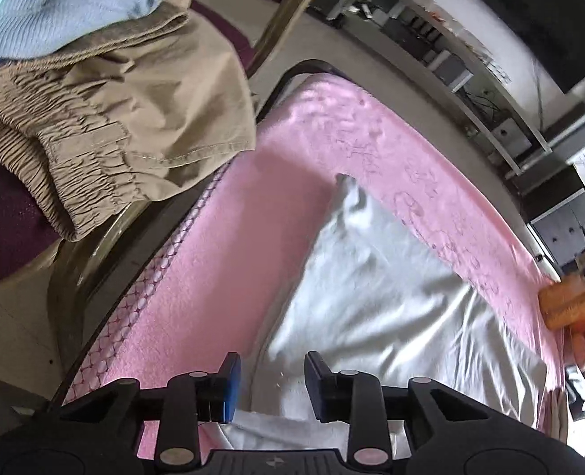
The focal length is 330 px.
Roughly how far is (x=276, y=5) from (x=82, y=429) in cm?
219.7

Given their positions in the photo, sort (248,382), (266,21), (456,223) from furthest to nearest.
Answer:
(266,21) > (456,223) > (248,382)

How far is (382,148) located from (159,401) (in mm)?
406

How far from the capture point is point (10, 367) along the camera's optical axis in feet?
1.18

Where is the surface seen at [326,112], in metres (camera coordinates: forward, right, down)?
(0.391, 0.042, -0.155)

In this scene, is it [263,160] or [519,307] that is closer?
[263,160]

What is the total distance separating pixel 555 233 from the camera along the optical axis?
6.250 feet

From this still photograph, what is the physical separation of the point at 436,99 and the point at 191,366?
2.43 metres

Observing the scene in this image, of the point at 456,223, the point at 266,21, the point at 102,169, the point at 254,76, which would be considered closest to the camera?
the point at 102,169

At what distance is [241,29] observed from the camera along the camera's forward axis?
127.2 centimetres

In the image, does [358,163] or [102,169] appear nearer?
[102,169]

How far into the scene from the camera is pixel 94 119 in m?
0.14

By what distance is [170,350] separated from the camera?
0.554ft

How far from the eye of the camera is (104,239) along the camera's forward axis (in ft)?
0.56

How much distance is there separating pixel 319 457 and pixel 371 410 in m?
0.02

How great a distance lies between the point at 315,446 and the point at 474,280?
31.9 centimetres

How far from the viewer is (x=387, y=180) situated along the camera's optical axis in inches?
14.96

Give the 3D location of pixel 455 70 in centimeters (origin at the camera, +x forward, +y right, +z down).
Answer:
(173.8, 103.4, -109.6)

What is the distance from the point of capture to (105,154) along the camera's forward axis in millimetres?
149

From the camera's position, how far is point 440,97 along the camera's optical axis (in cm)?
204.1

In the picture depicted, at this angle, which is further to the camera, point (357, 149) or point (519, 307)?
point (519, 307)

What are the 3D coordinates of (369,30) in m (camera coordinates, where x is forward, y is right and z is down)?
(1.824, 0.511, -1.371)

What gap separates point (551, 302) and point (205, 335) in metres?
0.63
